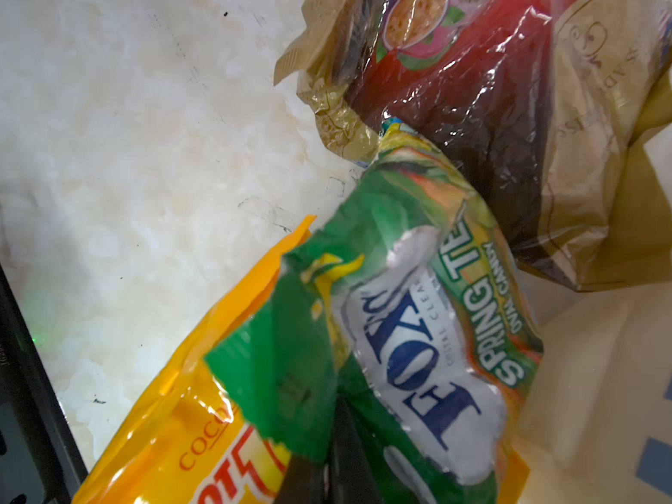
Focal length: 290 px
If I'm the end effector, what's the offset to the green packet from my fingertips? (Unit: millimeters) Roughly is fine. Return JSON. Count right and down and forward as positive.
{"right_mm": 27, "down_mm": -22, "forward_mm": -3}
